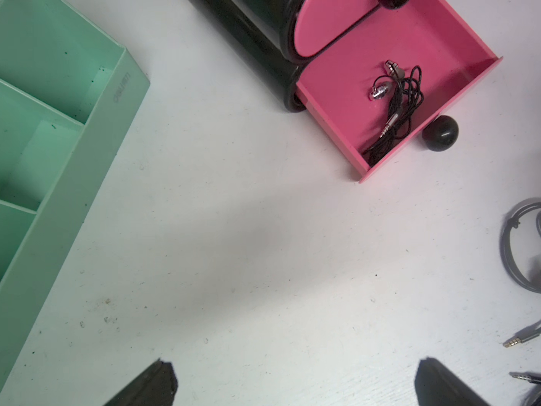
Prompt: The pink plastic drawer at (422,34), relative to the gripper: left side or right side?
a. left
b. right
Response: b

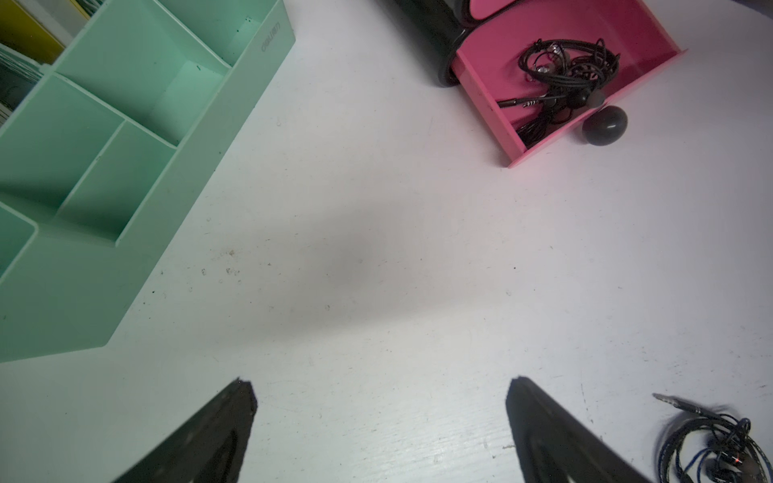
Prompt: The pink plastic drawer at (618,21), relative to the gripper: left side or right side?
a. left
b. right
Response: b

